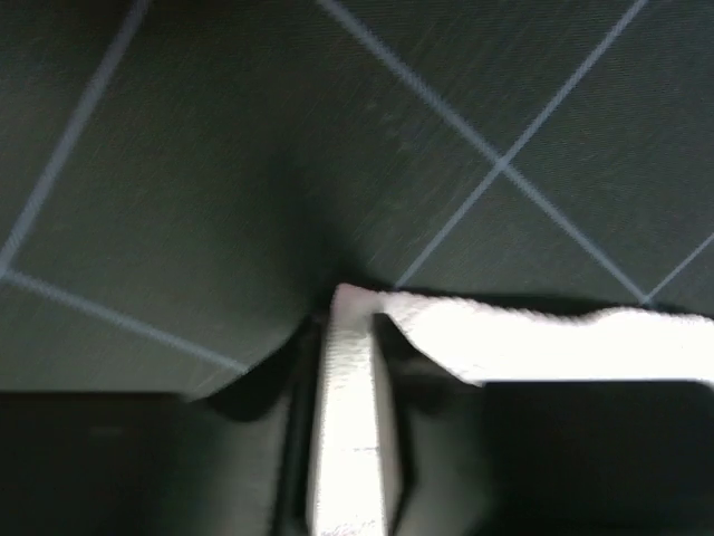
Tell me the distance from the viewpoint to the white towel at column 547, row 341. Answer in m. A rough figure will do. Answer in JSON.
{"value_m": 0.18}
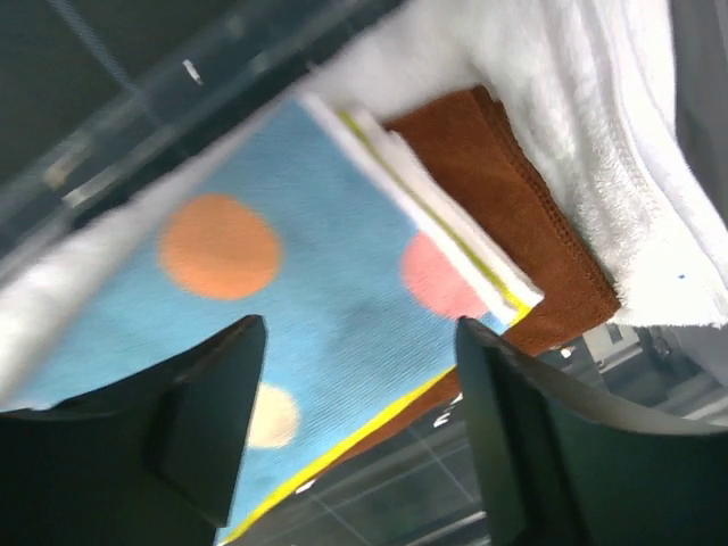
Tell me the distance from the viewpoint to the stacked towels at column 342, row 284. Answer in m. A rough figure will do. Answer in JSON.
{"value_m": 0.19}
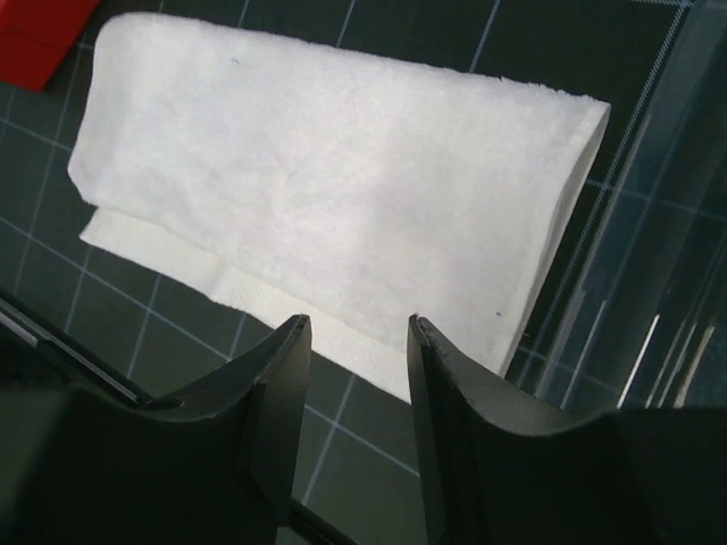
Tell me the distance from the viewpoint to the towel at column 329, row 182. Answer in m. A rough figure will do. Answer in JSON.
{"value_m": 0.31}
